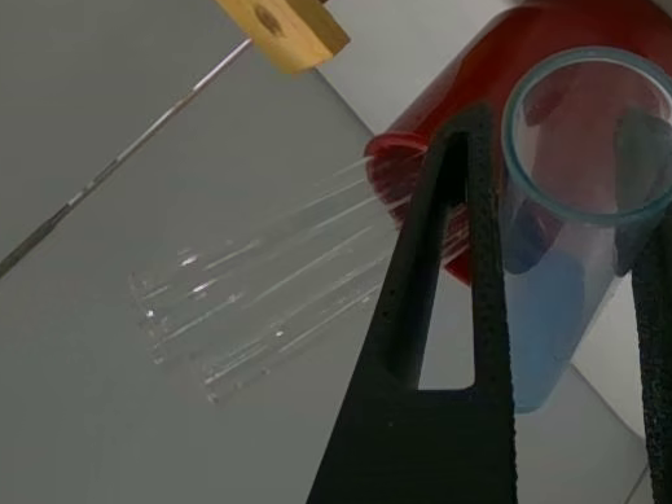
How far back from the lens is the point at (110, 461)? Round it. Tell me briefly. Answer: Roughly 44 cm from the viewpoint.
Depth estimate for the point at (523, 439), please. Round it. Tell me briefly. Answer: Maybe 55 cm.
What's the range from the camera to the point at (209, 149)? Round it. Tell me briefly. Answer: 45 cm from the camera.
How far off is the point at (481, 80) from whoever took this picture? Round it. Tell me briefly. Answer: 24 cm from the camera.
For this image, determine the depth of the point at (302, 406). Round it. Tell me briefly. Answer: 48 cm.
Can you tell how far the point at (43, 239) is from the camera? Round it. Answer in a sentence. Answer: The point at (43, 239) sits about 42 cm away.
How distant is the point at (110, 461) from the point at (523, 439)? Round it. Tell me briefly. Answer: Best guess: 26 cm.
